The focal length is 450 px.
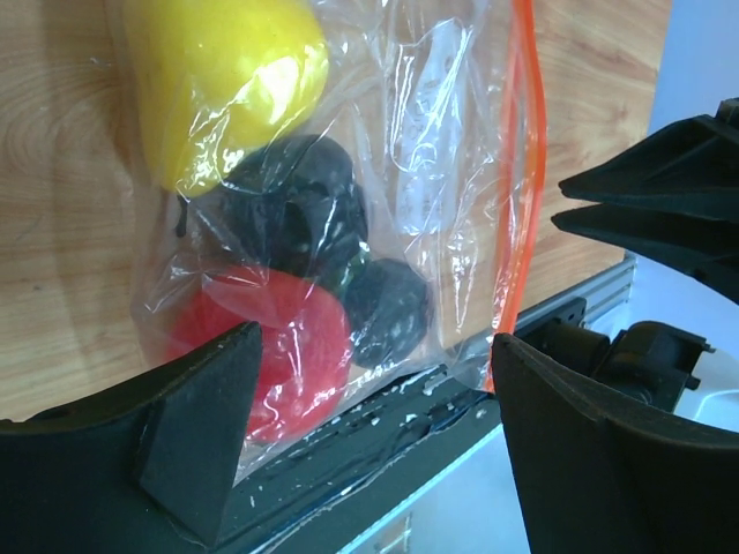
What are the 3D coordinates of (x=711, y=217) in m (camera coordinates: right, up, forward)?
(0.164, 0.031, 0.218)

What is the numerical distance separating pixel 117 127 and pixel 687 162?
272 mm

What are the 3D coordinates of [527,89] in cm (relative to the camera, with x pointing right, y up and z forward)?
(8.3, 10.5, 24.6)

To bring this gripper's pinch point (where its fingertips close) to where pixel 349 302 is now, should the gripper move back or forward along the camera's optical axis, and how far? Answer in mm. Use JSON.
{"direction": "forward", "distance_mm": 53}

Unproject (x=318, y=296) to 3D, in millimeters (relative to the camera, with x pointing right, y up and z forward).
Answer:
(-24, -6, 185)

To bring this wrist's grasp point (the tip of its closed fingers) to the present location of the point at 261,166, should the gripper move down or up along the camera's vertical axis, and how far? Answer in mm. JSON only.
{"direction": "up", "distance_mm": 62}

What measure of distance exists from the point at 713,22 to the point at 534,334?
49.1 cm

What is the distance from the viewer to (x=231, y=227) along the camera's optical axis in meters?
0.173

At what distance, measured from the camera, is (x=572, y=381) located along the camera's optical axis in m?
0.098

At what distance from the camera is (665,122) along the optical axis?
644 mm

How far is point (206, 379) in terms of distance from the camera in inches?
4.05

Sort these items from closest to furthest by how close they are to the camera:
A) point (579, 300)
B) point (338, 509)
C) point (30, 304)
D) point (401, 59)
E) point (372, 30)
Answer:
point (30, 304) < point (372, 30) < point (401, 59) < point (338, 509) < point (579, 300)

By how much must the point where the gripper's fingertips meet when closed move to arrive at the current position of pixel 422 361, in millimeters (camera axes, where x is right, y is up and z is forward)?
(38, -47, 219)

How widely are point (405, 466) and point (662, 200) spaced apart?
279 mm

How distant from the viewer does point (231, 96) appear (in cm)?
14.7

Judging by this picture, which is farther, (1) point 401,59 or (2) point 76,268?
(1) point 401,59

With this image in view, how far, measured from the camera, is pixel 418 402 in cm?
37.8

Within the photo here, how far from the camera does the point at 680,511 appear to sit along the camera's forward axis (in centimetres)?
5.8

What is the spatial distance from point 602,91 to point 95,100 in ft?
1.605

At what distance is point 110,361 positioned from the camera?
19.8cm

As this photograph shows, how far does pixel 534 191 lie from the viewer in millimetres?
247

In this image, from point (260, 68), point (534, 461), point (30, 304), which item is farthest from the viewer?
point (30, 304)

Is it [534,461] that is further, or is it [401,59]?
[401,59]

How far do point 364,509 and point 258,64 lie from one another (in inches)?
12.90

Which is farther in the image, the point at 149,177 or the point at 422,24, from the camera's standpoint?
the point at 422,24

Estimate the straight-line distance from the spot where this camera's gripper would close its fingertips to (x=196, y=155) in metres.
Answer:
0.087

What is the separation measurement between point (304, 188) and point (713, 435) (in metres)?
0.152
